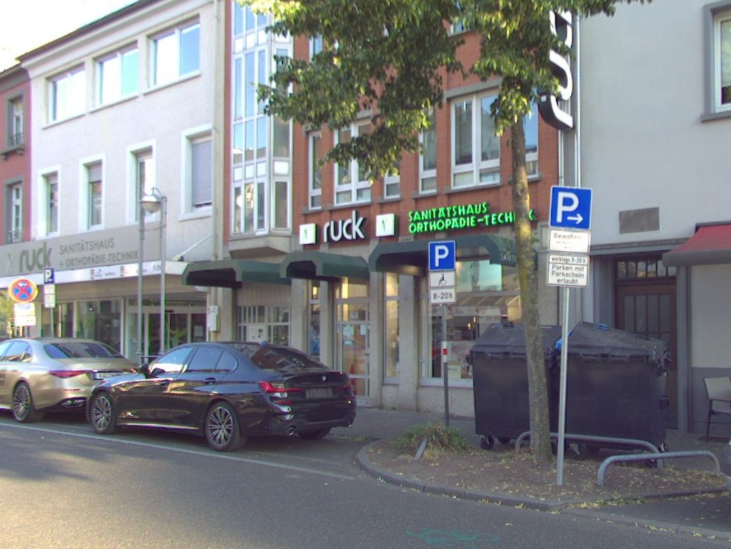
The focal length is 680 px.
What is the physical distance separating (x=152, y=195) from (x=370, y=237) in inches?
308

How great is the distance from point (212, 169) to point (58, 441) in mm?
8287

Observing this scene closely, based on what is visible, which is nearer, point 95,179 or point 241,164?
point 241,164

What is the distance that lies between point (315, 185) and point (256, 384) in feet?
24.2

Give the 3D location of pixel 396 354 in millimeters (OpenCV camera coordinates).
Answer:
(642, 1581, 13742)

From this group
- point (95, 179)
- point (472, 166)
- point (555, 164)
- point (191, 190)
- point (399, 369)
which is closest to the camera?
point (555, 164)

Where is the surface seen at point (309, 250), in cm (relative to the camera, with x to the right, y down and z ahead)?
(-114, -48, 1489)

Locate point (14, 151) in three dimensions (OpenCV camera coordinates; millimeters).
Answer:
(-11099, -3804, 23977)

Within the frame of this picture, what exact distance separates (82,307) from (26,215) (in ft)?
14.1

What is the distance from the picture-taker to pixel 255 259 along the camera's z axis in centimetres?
1586

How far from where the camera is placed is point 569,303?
35.3ft

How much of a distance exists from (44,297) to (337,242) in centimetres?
849

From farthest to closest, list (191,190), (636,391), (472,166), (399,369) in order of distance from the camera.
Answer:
1. (191,190)
2. (399,369)
3. (472,166)
4. (636,391)

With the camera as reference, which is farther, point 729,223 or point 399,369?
point 399,369

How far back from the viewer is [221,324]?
652 inches

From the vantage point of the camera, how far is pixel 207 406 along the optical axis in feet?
30.7

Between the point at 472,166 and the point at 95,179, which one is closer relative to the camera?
the point at 472,166

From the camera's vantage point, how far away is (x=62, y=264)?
1927cm

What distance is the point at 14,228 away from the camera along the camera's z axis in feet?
80.6

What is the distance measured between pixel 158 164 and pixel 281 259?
553cm

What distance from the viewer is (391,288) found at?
1378 centimetres

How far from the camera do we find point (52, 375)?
41.4 ft

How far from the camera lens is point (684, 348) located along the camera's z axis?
9.64 metres
